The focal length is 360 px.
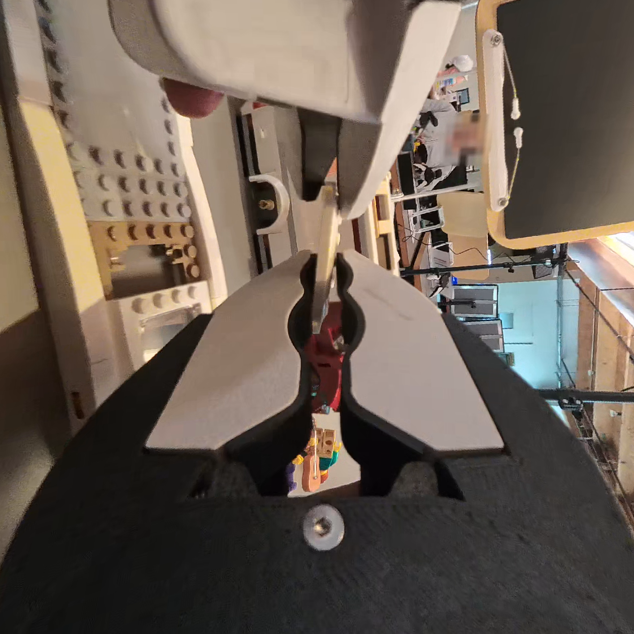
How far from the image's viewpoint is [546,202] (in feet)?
1.506

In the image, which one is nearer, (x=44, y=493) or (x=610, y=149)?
(x=44, y=493)

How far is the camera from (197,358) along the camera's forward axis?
85mm

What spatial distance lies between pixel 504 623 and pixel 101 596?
4.8cm

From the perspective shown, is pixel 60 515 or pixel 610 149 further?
pixel 610 149

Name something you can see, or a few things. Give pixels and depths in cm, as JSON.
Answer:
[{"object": "thin cream toy-brick plate", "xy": [325, 243], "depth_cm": 11.0}]

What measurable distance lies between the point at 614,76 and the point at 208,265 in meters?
0.549

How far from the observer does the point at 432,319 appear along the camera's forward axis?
0.304ft

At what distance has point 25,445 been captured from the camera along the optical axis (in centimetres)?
10.3

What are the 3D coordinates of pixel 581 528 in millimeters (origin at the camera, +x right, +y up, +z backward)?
(39, -30, -56)

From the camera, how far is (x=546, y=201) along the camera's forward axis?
0.459 meters

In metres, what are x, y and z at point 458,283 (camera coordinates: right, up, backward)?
(1.061, 0.288, -2.618)

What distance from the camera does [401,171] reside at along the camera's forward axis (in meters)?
1.571

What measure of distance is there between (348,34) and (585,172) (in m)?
0.529

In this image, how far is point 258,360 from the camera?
0.084 m

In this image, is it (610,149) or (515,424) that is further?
(610,149)

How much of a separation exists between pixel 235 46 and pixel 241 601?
8.2 centimetres

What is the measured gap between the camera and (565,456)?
0.064 meters
